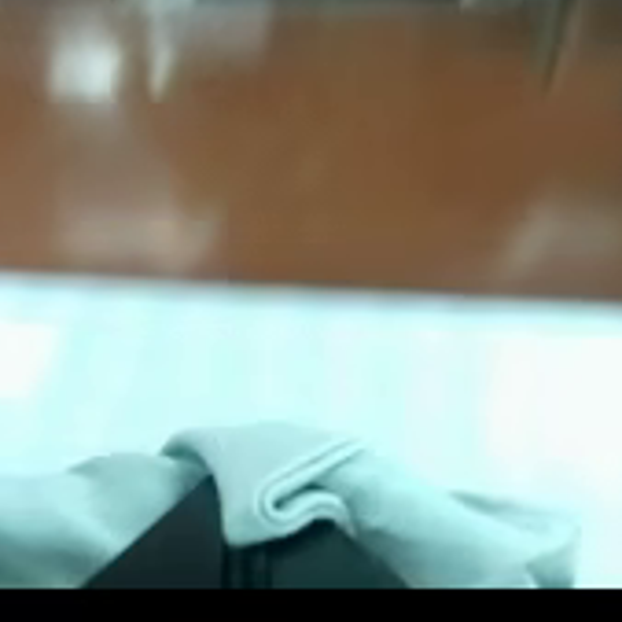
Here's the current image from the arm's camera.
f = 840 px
Tell me the distance from the viewpoint to pixel x=579, y=495. Answer: Around 74.4 cm
How much distance separates the camera from pixel x=141, y=432? Answer: Around 79.0 cm
Guess how far pixel x=432, y=355 is from the lens. Answer: Around 85.5 cm
What's the distance from my viewpoint to pixel x=16, y=447? Answer: Around 77.9 cm
which is deeper pixel x=31, y=318 or pixel x=513, y=487 Answer: Pixel x=31, y=318
depth of pixel x=546, y=347 Answer: Around 85.9 cm
